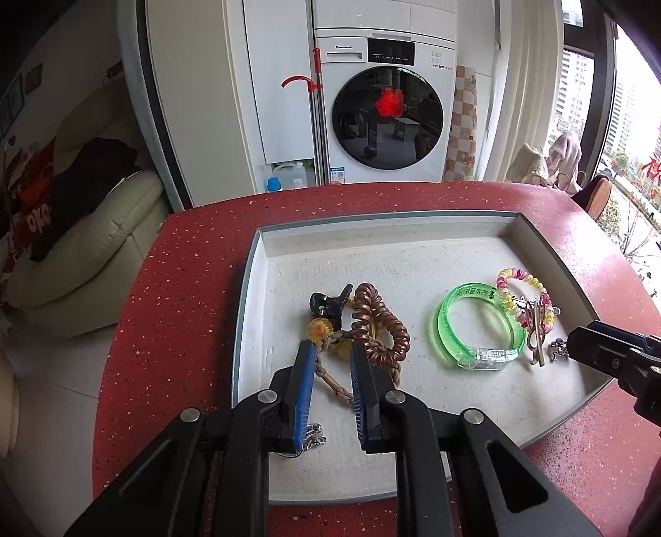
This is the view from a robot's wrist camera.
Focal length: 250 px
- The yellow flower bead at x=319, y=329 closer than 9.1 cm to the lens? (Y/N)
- N
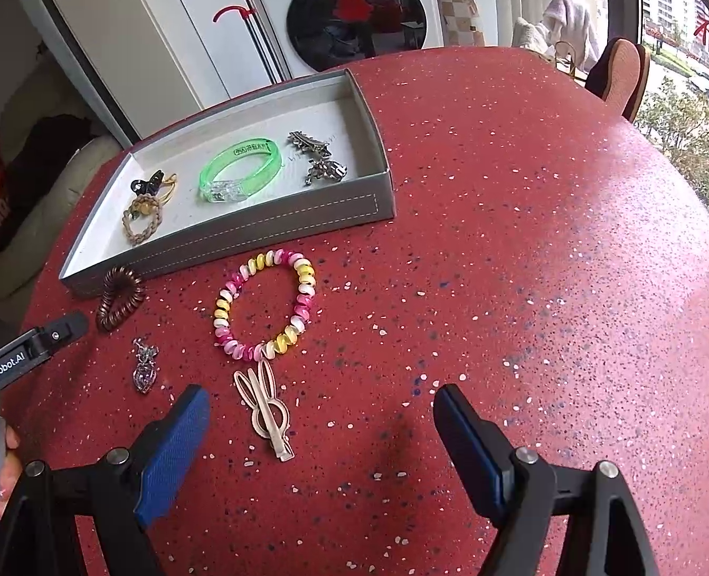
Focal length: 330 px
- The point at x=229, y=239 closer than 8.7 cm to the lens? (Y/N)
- N
